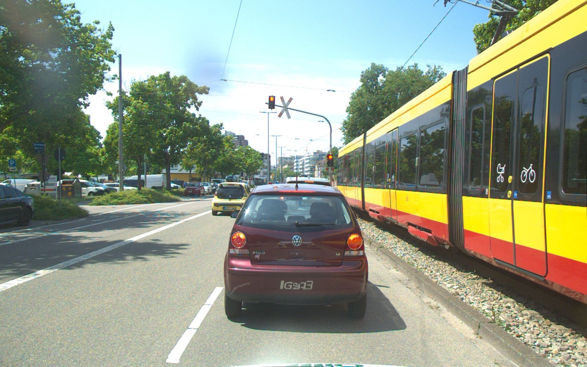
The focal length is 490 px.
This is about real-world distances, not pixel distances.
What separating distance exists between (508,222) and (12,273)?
7652 mm

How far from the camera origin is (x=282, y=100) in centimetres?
3000

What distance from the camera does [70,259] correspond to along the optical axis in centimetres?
930

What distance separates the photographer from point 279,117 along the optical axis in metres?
29.8

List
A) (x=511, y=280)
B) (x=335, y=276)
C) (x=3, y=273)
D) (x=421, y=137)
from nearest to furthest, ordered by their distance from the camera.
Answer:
(x=335, y=276) → (x=511, y=280) → (x=3, y=273) → (x=421, y=137)

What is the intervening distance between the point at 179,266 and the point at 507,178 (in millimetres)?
5541

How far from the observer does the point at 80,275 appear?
7.92 m

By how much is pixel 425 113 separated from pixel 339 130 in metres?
69.7

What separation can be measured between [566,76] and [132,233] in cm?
1194

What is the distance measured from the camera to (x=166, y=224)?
16989 millimetres

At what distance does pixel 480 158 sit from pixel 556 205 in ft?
7.47

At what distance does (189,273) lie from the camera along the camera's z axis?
815cm

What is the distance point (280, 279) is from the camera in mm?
5165

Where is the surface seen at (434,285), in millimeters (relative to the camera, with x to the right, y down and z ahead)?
(1959, 1436, 7096)

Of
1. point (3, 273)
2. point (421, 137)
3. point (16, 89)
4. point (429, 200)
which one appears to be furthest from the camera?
point (16, 89)

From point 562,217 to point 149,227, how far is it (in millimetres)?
13666

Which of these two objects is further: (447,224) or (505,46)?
(447,224)

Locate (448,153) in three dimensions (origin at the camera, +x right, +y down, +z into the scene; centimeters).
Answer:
(273, -46, 900)

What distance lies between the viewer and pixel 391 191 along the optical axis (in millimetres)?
13872

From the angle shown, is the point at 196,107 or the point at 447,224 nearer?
the point at 447,224

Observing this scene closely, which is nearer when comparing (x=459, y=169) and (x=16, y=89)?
(x=459, y=169)

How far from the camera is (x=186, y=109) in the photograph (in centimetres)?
5249

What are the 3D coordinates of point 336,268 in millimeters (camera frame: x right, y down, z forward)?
(398, 885, 5191)
